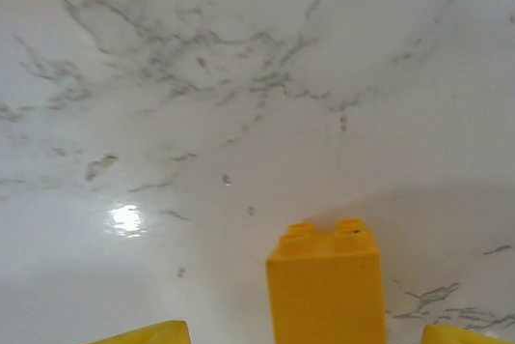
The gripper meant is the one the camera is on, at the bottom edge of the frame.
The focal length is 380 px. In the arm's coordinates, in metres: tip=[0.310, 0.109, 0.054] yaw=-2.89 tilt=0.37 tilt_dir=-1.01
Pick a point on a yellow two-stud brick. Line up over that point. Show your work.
Yellow two-stud brick: at (330, 304)
Where the gripper would land: (311, 324)
Offset right in the picture ≈ 0.005 m
Offset up in the picture ≈ 0.006 m
Picture right, in the arm's axes = (cos(yaw), sin(yaw)) = (cos(-2.89), sin(-2.89)) = (-0.969, -0.249)
Picture up, in the arm's axes = (-sin(yaw), cos(yaw)) = (0.249, -0.969)
Move = offset right × picture right + offset up × picture up = 0.005 × (-0.969, -0.249) + 0.006 × (0.249, -0.969) = (-0.003, -0.007) m
Goal = tip + move = (0.310, 0.109) + (-0.003, -0.007) = (0.307, 0.102) m
Length of the move = √((-0.003)² + (-0.007)²) = 0.008 m
Lined up before the move (within 0.02 m)? 0.008 < 0.02, so yes
